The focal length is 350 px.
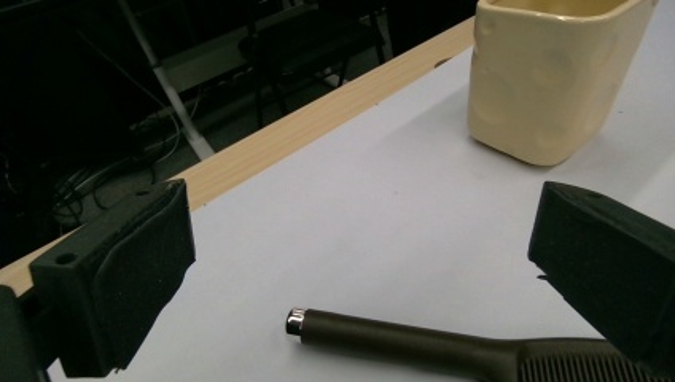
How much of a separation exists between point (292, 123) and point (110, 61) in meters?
1.434

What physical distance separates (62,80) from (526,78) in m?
1.620

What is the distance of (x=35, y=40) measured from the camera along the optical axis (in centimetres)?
121.2

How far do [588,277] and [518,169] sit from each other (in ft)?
0.682

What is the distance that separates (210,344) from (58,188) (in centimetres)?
179.3

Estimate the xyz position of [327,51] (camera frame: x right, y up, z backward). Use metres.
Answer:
(-0.033, 0.438, -1.082)

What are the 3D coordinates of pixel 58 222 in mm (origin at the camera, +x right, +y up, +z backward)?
(-1128, -123, -1382)

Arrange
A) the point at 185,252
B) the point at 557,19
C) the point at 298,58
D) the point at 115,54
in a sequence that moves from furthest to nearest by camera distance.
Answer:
1. the point at 115,54
2. the point at 298,58
3. the point at 557,19
4. the point at 185,252

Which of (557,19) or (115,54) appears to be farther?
(115,54)

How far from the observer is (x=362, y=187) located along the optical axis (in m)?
0.277

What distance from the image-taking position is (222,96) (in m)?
1.940

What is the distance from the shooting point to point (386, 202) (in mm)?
261

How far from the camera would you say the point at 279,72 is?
1057mm

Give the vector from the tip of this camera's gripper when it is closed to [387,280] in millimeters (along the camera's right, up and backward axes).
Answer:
(21, -53, -102)

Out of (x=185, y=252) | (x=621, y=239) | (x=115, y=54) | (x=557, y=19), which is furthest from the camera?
(x=115, y=54)

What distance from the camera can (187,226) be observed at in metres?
0.089

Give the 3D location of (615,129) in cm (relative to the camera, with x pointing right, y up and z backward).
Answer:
(22.3, 5.0, -27.5)

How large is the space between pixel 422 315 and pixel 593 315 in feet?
0.416

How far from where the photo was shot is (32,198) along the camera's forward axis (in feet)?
4.698

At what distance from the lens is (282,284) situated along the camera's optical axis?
224 millimetres

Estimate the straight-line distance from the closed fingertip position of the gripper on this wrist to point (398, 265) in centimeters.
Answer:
12.1

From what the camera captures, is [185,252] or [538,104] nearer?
[185,252]

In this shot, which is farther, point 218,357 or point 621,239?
point 218,357

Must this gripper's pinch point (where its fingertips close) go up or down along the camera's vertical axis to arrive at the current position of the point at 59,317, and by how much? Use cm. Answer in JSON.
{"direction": "down", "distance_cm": 1.9}

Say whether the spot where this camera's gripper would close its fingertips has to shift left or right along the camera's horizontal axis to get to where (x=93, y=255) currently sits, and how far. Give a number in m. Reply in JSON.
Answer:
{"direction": "left", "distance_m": 0.052}

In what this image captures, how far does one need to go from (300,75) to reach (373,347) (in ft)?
3.304

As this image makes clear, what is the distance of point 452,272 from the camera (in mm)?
210
